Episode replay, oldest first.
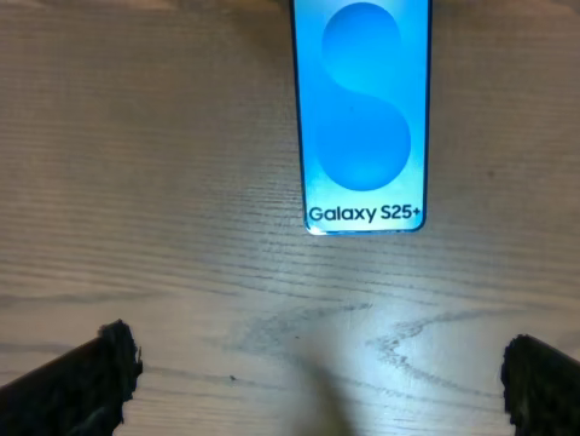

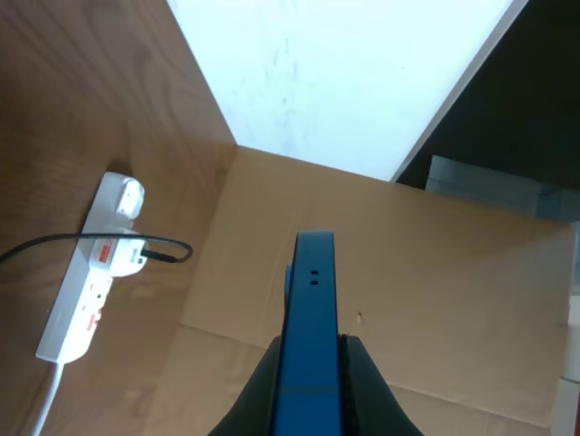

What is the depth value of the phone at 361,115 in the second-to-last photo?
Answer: 22.5 centimetres
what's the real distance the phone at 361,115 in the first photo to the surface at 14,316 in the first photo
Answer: 29.4 centimetres
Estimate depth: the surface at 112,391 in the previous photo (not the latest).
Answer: 9.3 centimetres
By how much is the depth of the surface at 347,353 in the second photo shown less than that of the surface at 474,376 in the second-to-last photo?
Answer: 19.5 centimetres
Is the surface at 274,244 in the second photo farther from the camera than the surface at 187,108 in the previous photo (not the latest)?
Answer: Yep
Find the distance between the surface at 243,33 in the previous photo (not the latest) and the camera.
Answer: 22.9 centimetres
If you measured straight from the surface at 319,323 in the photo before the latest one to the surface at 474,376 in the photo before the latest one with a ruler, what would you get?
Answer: 12.0 centimetres
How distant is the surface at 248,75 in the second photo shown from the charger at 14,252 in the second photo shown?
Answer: 38.1 centimetres
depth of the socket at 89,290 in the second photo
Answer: 43.1 centimetres
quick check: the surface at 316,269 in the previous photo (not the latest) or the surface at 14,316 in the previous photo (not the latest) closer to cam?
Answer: The surface at 316,269 in the previous photo (not the latest)
